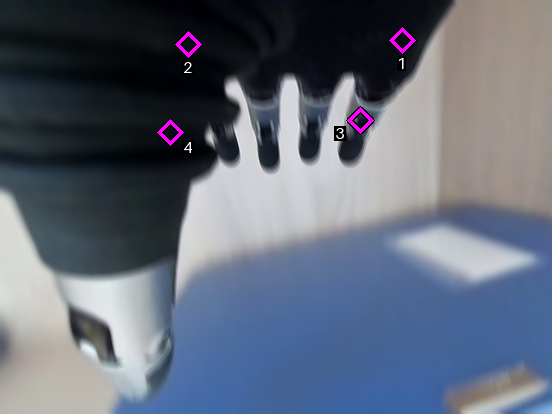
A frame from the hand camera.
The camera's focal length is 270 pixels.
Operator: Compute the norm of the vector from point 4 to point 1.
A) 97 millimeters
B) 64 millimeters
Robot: B
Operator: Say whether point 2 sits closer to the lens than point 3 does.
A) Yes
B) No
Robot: A
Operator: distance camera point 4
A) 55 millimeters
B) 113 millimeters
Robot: A
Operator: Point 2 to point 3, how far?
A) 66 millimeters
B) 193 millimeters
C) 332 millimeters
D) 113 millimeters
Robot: D
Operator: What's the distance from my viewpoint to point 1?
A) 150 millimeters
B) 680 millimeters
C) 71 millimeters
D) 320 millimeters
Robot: C
